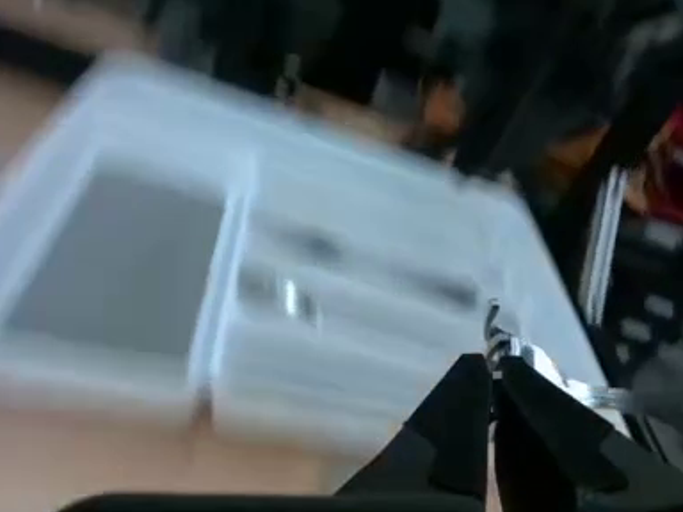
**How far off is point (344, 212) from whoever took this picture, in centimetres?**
Point (344, 212) sits about 45.4 cm away.

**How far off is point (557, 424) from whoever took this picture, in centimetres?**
Point (557, 424) sits about 7.0 cm away.

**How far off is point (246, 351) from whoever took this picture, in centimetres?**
Point (246, 351) sits about 33.0 cm away.

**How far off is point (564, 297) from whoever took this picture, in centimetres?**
Point (564, 297) sits about 45.3 cm away.

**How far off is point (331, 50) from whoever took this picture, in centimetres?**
Point (331, 50) sits about 84.0 cm away.

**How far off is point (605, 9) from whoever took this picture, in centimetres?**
Point (605, 9) sits about 24.8 cm away.

